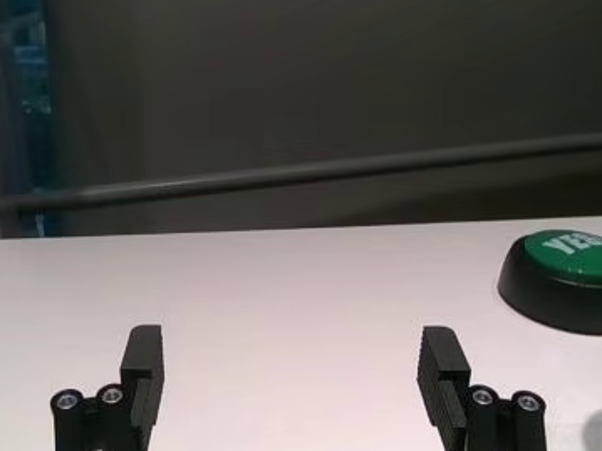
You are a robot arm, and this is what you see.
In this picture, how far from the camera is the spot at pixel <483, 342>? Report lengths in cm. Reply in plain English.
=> The spot at pixel <483, 342> lies at roughly 39.8 cm from the camera.
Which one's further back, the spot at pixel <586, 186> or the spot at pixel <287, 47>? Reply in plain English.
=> In this photo, of the spot at pixel <586, 186> and the spot at pixel <287, 47>, the more distant one is the spot at pixel <586, 186>.
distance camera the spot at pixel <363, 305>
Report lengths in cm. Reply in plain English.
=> From the lens, the spot at pixel <363, 305> is about 43.2 cm away.
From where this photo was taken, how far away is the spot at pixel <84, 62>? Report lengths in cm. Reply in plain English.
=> The estimated depth of the spot at pixel <84, 62> from the camera is 84.5 cm.
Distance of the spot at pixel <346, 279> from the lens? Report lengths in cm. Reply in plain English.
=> The z-distance from the camera to the spot at pixel <346, 279> is 46.5 cm.
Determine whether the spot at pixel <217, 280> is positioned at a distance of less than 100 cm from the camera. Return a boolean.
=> True
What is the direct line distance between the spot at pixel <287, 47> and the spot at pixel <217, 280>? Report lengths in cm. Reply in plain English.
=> The estimated distance from the spot at pixel <217, 280> to the spot at pixel <287, 47> is 53.9 cm.
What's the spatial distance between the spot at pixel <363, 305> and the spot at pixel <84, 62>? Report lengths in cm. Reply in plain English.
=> The direct distance between the spot at pixel <363, 305> and the spot at pixel <84, 62> works out to 59.1 cm.
